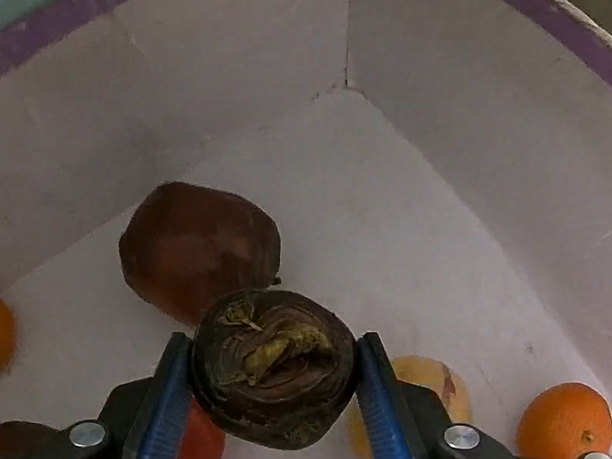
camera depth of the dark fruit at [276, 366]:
10.3cm
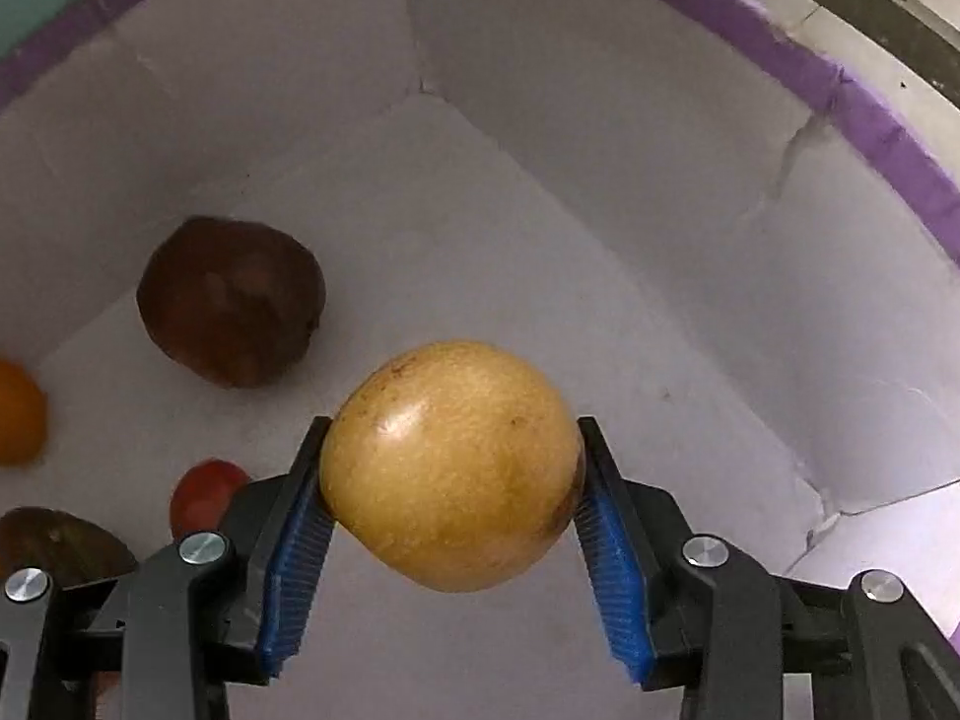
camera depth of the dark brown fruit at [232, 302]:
17.1cm
